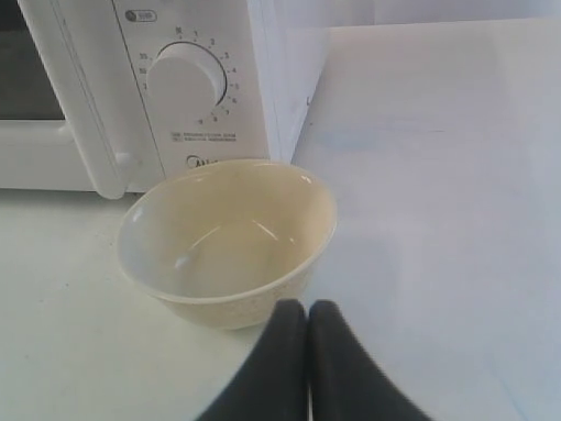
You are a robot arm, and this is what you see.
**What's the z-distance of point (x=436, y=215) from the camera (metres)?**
0.372 metres.

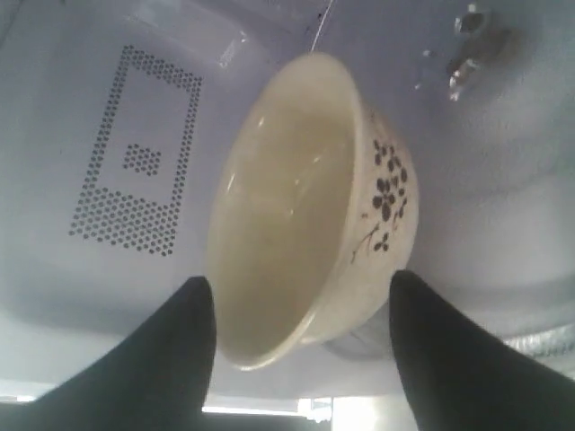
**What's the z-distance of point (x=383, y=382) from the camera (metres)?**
0.177 metres.

